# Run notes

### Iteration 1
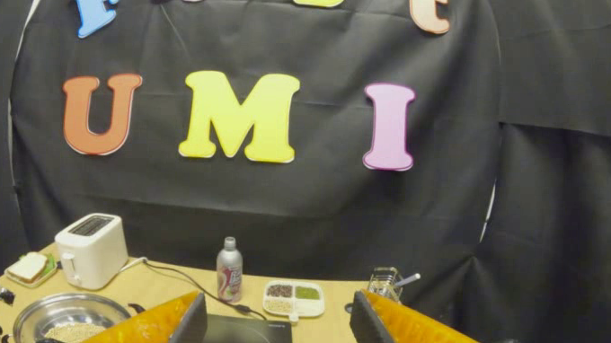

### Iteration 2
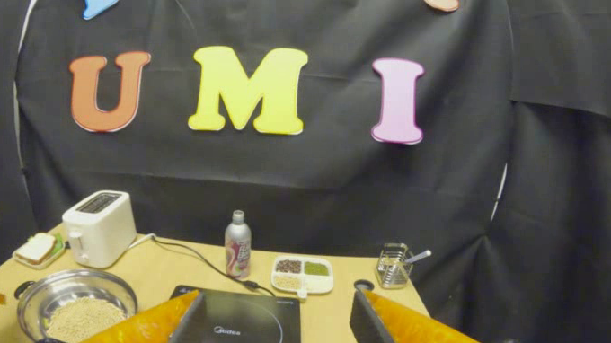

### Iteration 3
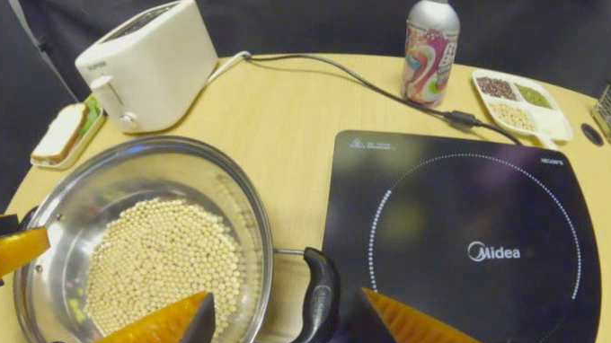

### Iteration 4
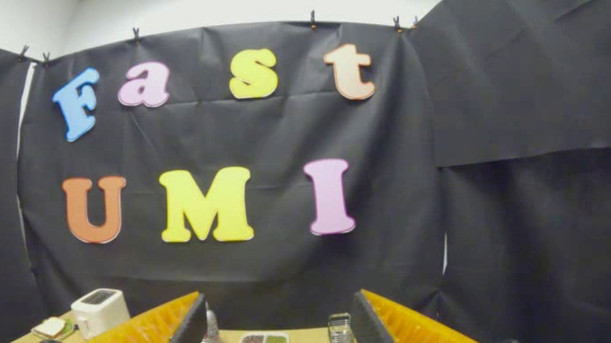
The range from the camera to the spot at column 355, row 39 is 47.5 inches.
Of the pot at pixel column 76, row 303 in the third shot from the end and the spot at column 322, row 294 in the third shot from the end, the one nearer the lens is the pot at pixel column 76, row 303 in the third shot from the end.
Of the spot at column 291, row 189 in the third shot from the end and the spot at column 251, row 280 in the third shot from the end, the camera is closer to the spot at column 251, row 280 in the third shot from the end.
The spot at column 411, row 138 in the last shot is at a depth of 44.3 inches.
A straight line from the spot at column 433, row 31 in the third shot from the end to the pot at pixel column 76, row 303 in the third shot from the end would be 52.6 inches long.
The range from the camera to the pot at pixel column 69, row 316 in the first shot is 15.7 inches.
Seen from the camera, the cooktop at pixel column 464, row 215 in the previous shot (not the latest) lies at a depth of 8.4 inches.
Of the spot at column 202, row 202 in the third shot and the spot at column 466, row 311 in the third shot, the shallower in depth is the spot at column 466, row 311 in the third shot.
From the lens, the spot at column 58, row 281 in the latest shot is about 34.6 inches away.
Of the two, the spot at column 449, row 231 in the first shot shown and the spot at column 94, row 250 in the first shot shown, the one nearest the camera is the spot at column 94, row 250 in the first shot shown.
